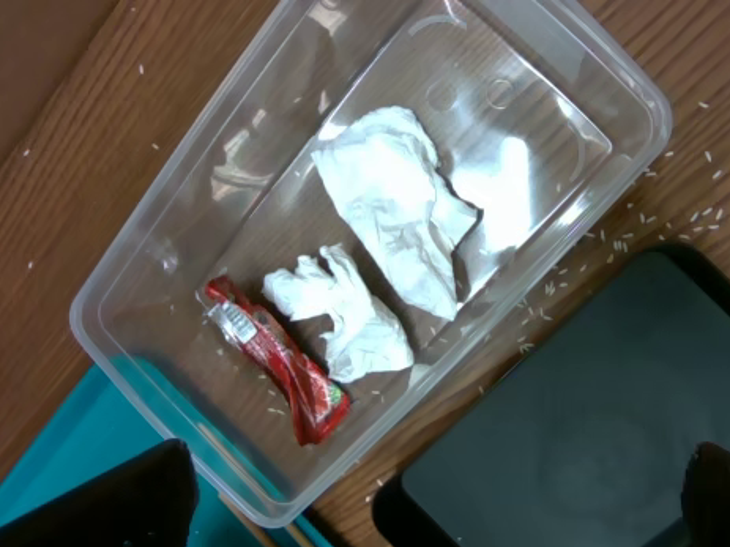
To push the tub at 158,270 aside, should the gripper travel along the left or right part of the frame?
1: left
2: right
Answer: 1: left
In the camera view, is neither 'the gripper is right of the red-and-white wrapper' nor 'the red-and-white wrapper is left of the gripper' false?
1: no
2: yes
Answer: 2: yes
